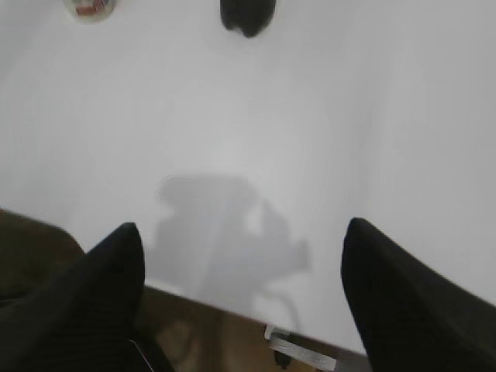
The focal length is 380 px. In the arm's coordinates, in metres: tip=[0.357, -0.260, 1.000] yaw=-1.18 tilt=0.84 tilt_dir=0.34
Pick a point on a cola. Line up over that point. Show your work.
Cola: pixel (248, 15)
Spot straight below the gripper: (226, 305)
Gap right in the picture ≈ 0.021 m
Gap up in the picture ≈ 0.300 m
Picture right, in the arm's axes = (cos(yaw), sin(yaw)) = (cos(-1.18), sin(-1.18)) = (0.381, -0.925)
Picture up, in the arm's axes = (-sin(yaw), cos(yaw)) = (0.925, 0.381)
Move = gap right · picture right + gap up · picture up = 0.021 · (0.381, -0.925) + 0.300 · (0.925, 0.381) = (0.286, 0.095) m
Goal = tip + move = (0.357, -0.260) + (0.286, 0.095) = (0.643, -0.165) m
Length of the move = √(0.286² + 0.095²) = 0.301 m
Lined up before the move (within 0.02 m)? 0.301 ≥ 0.02, so no
